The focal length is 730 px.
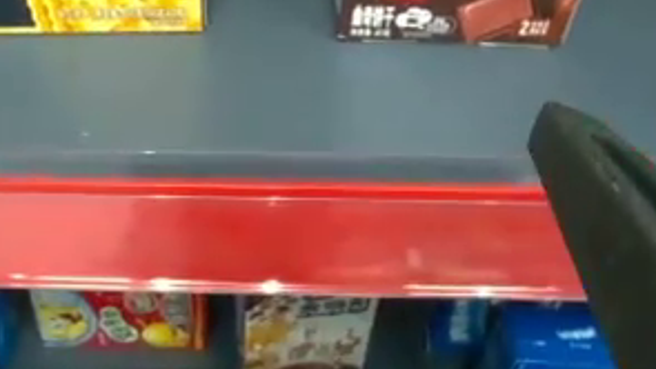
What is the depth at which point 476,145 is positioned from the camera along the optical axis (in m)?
0.264

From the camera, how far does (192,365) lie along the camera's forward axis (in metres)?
0.621

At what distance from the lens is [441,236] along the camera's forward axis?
0.255 m

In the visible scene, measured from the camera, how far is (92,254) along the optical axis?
0.800 feet

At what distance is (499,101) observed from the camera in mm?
282

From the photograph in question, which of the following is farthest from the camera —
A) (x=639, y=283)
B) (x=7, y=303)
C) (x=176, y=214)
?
(x=7, y=303)

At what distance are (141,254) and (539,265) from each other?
135 mm

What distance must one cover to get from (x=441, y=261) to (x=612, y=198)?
0.495 ft

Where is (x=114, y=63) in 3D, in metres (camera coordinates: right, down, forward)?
(-0.085, -0.048, 0.277)

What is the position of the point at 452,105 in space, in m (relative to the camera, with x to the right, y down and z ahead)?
(0.044, -0.029, 0.277)

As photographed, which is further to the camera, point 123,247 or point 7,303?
point 7,303

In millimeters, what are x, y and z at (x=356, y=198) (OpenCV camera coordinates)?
(8, 5, 248)

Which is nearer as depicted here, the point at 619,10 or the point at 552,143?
the point at 552,143

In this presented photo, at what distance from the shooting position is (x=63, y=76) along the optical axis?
0.269 metres

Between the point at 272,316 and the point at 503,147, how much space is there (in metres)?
0.339

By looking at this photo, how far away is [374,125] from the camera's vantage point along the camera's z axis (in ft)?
0.869

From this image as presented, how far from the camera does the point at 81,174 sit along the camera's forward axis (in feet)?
0.792

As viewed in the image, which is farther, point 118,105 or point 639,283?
point 118,105

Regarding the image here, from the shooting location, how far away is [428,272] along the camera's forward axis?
26.0 centimetres

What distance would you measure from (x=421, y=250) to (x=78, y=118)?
5.08 inches

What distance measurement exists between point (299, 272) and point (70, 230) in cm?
8.1

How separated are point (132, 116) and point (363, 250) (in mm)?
95

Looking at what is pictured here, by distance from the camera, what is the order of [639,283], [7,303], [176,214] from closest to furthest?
[639,283] → [176,214] → [7,303]
